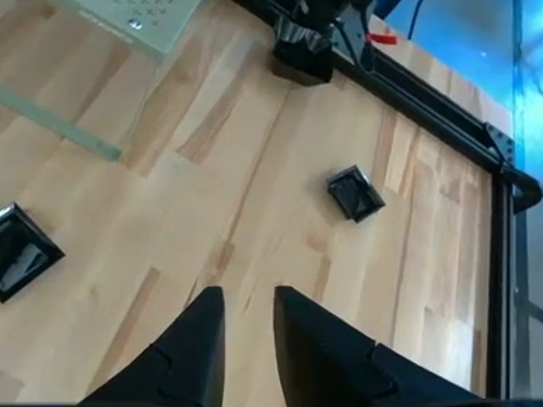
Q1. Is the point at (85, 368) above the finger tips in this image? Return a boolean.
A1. false

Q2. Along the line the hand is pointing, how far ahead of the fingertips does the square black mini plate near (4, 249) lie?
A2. 0.237 m

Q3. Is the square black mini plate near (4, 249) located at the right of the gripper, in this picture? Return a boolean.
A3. false

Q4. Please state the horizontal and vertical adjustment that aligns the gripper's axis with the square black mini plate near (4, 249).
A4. 0.179 m left / 0.084 m down

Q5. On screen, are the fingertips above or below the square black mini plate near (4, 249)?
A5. below

